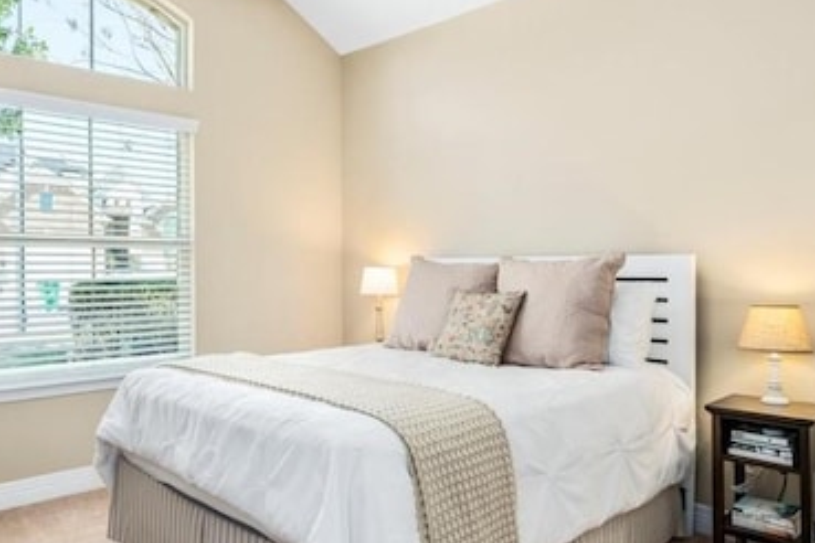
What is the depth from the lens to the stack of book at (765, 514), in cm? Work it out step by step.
Opposite edges: (730, 509), (800, 523)
Actual size parallel to the image plane ≈ 28.4 cm
Size in the image = √((800 - 730)² + (523 - 509)²) = 71 px
Focal length ≈ 700 px
Depth = focal length × actual size / size in the image = 700 × 28.4 / 71 = 280.0 cm
